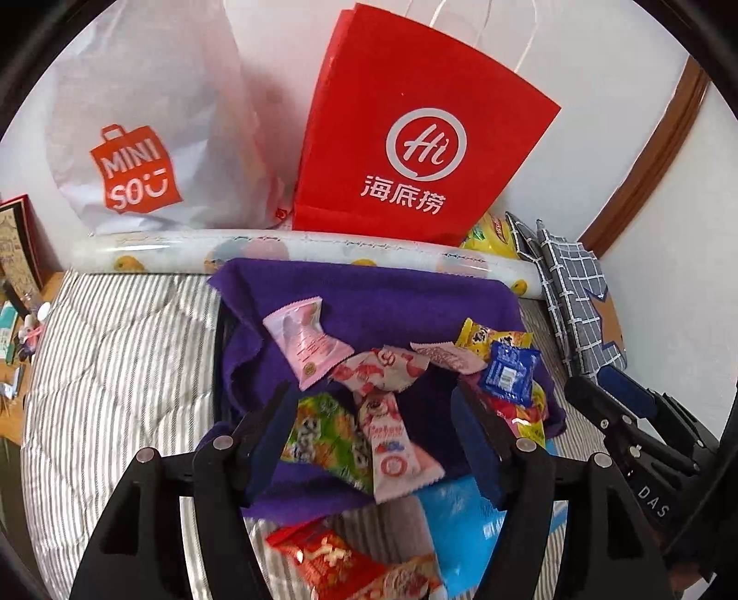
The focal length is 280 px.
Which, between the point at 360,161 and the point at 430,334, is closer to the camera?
the point at 360,161

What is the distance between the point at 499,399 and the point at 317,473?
0.529 ft

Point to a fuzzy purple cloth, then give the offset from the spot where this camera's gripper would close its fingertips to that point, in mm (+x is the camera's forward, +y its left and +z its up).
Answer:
(369,291), offset (166, 5, 58)

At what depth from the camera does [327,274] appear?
26.9cm

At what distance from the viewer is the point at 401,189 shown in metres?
0.286

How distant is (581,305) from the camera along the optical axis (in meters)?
0.413

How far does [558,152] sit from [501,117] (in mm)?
287

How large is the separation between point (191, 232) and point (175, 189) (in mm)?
47

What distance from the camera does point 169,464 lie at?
0.062 m

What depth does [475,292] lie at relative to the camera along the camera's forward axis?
1.120 ft

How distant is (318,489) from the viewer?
0.558 feet

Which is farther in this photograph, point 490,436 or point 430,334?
point 430,334

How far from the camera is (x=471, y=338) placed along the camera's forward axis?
29.7 cm

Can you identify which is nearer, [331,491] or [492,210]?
[331,491]

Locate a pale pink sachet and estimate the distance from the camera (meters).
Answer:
(302, 339), 0.221 meters

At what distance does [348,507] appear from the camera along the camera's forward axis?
152 millimetres

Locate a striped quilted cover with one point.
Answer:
(120, 351)

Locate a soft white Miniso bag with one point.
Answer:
(139,139)

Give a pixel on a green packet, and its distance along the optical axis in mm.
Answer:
[323,439], 163 mm

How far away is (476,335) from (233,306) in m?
0.245

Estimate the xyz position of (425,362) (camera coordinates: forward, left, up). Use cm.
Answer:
(21.5, -4.0, -3.8)

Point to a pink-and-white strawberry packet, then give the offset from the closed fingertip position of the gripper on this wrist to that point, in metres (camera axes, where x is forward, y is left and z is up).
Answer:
(392, 453), offset (0.018, -0.010, -0.045)

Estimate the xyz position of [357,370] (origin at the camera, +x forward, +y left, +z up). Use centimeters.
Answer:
(20.5, 1.3, -4.1)
